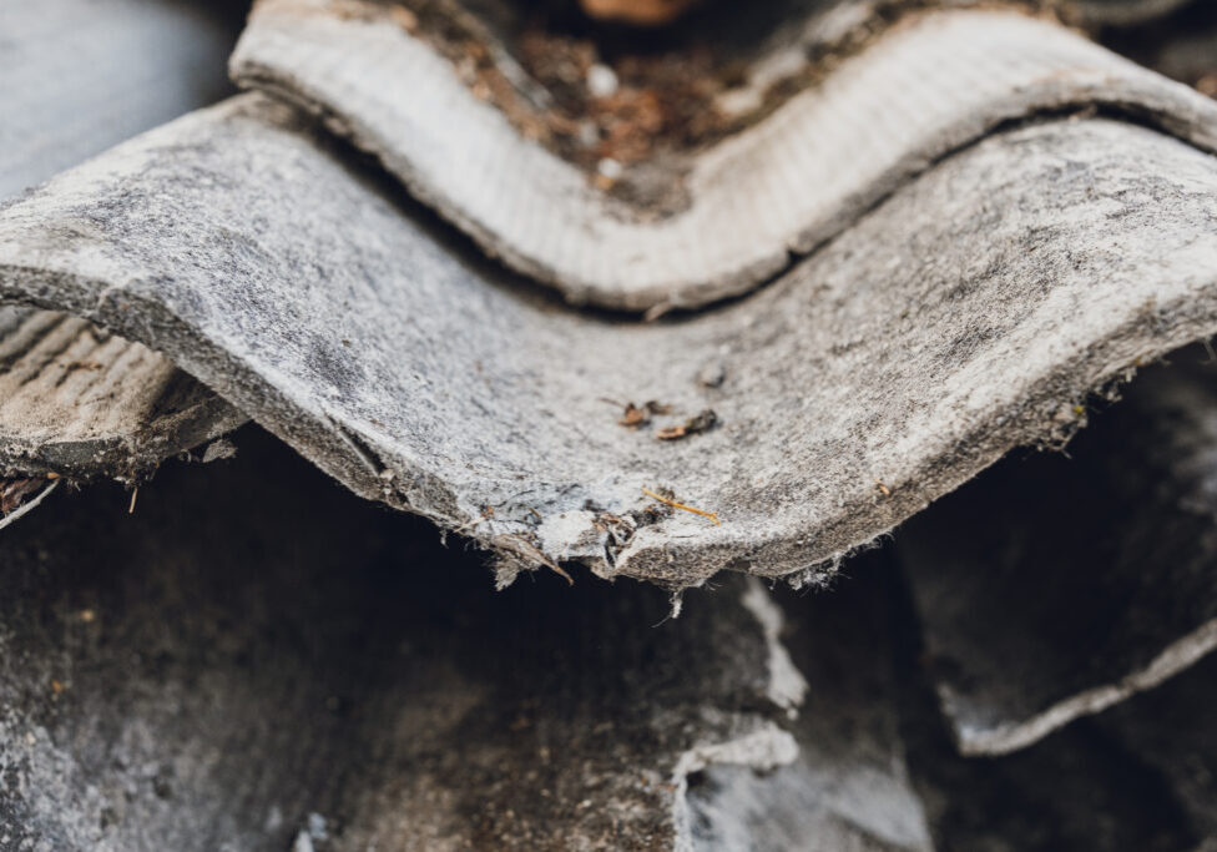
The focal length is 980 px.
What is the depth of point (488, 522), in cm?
14.6
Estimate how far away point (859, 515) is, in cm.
14.5
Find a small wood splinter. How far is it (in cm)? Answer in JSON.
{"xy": [682, 507], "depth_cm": 15.5}
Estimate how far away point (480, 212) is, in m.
0.22
